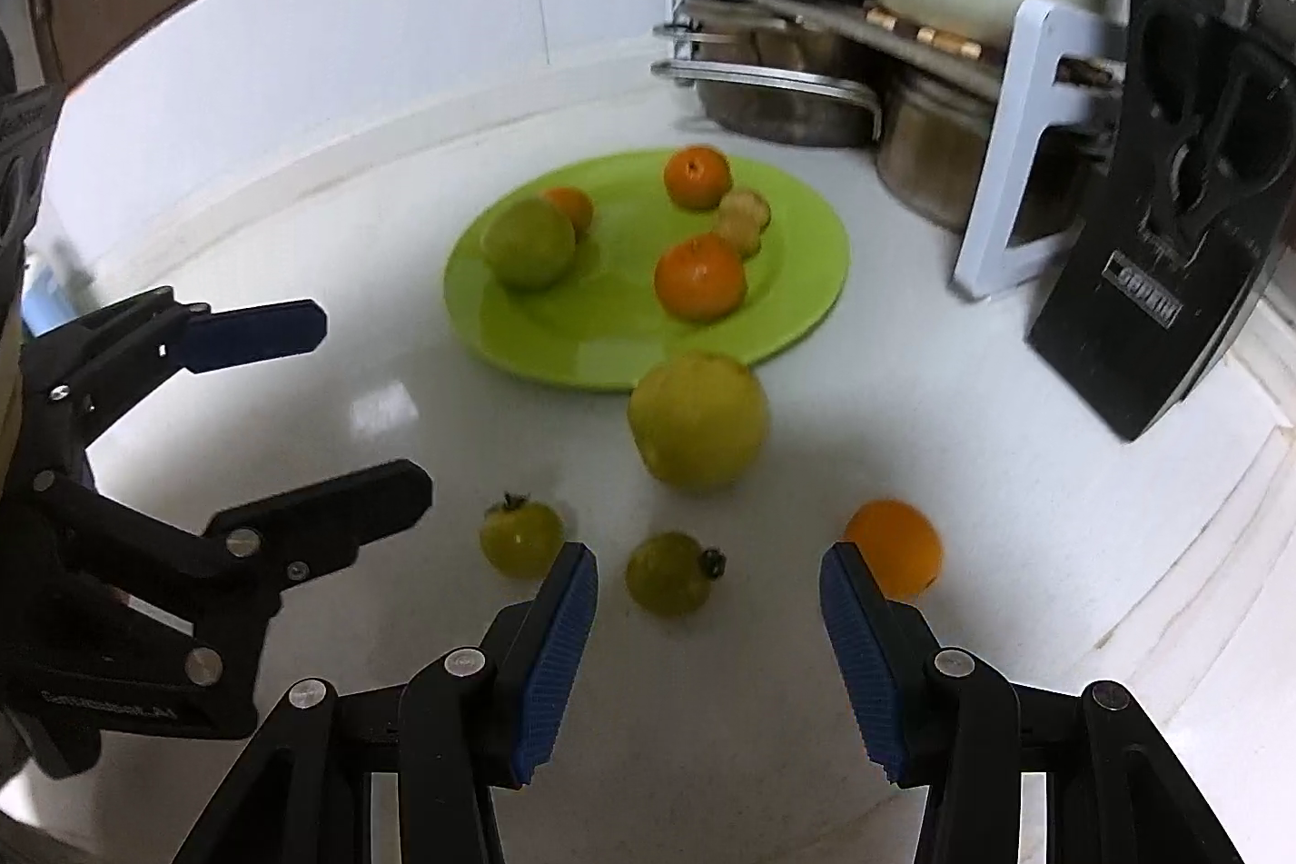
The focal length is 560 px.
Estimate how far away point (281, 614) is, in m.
0.174
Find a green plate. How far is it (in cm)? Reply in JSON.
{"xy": [597, 331], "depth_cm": 26.8}
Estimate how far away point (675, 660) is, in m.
0.173
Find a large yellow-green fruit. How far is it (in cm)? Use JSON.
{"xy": [697, 412], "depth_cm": 18.6}
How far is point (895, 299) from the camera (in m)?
0.290
